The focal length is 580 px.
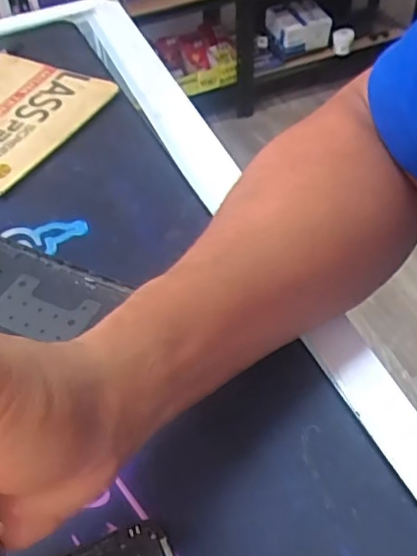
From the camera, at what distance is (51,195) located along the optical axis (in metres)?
0.436

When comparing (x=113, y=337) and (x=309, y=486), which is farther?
(x=309, y=486)

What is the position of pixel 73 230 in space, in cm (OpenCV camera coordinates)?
(-9.4, -3.2, 40.9)

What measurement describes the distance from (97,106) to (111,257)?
0.600 ft

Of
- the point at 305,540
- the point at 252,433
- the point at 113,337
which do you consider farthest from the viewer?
the point at 252,433

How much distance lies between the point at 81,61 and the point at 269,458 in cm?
45.3

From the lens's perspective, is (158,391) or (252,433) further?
(252,433)

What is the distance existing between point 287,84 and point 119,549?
2.479m

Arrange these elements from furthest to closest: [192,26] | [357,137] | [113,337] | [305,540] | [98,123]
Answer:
1. [192,26]
2. [98,123]
3. [357,137]
4. [305,540]
5. [113,337]

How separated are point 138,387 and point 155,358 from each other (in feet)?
0.049

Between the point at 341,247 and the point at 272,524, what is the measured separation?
139 mm

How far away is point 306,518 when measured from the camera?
0.254 m

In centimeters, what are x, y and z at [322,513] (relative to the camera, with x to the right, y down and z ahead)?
(5.3, 10.9, 25.5)

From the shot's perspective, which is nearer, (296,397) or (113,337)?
(113,337)

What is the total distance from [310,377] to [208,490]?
0.083 meters

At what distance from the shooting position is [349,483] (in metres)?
0.265

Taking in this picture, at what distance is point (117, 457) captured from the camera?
0.209 meters

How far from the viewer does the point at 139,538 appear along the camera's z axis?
0.245 metres

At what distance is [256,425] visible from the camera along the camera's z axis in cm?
29.0

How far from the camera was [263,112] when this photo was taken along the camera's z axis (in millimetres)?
2558

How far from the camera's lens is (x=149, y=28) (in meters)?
2.261

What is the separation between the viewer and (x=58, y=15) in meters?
0.671

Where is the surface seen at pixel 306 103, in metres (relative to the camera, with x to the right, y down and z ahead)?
(0.426, -0.744, 2.680)
